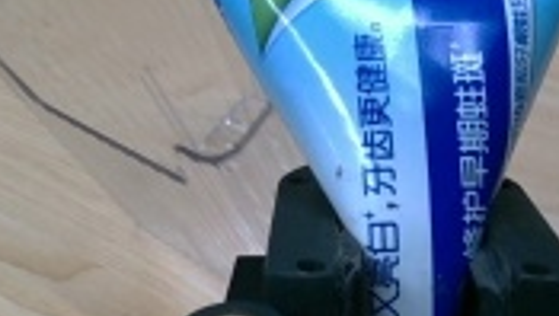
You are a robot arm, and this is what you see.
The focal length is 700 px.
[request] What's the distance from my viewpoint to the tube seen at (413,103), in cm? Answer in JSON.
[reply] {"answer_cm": 8.0}
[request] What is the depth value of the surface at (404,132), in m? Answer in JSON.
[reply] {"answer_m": 0.081}
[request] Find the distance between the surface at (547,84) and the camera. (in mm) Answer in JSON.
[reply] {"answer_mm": 274}
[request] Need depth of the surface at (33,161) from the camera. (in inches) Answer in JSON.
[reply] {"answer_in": 12.8}
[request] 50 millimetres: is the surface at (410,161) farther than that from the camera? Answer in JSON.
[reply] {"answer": true}
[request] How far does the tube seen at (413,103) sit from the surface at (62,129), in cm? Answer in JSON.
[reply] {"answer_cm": 16.3}
